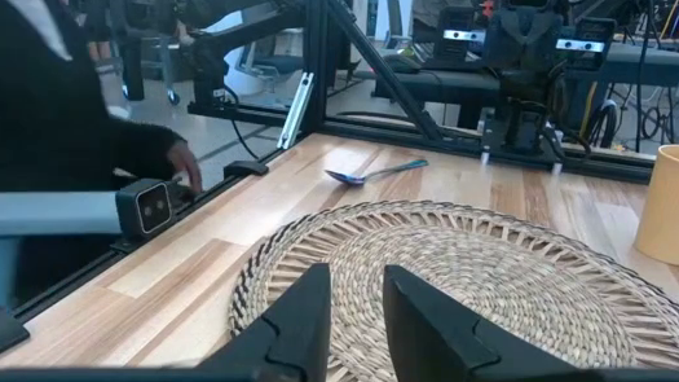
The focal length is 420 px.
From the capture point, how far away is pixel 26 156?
1.428ft

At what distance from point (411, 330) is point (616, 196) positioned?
64.0 centimetres

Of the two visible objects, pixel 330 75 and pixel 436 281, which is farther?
pixel 330 75

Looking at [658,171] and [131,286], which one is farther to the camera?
[658,171]

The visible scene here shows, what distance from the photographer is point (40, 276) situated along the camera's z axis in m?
0.378

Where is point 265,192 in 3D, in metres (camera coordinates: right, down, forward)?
(-0.097, 0.002, 0.543)

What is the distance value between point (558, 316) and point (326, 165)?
1.280 feet

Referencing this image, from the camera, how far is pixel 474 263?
413mm

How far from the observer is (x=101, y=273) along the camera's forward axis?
0.363m

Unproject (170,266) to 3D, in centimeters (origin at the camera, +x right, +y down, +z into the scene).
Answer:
(-16.0, 7.1, 38.3)

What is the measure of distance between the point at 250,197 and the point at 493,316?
0.317m

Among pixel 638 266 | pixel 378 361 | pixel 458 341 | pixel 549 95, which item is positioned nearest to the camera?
pixel 458 341

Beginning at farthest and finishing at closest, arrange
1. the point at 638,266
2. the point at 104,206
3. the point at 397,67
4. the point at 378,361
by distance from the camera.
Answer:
1. the point at 397,67
2. the point at 638,266
3. the point at 104,206
4. the point at 378,361

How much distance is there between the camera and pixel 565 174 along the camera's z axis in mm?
671

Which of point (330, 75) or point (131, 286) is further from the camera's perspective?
point (330, 75)

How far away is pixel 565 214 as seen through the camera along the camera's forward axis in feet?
1.768

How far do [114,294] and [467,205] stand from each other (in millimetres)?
415

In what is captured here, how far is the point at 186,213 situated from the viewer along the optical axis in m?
0.477

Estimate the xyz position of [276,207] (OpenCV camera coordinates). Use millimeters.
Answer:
(-78, 21, 506)

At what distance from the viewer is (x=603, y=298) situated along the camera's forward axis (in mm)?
376

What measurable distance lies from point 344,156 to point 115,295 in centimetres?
42.9

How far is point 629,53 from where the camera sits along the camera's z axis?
0.981 metres

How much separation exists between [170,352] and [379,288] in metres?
0.179
